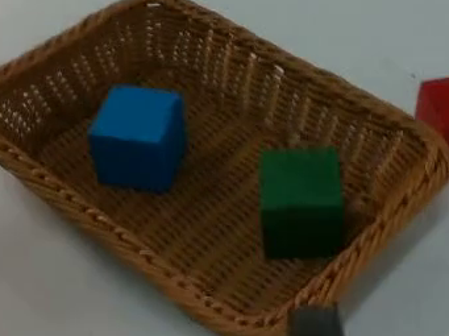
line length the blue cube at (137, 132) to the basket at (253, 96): 11cm.
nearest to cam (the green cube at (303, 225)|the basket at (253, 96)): The green cube.
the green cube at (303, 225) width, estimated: 5cm.
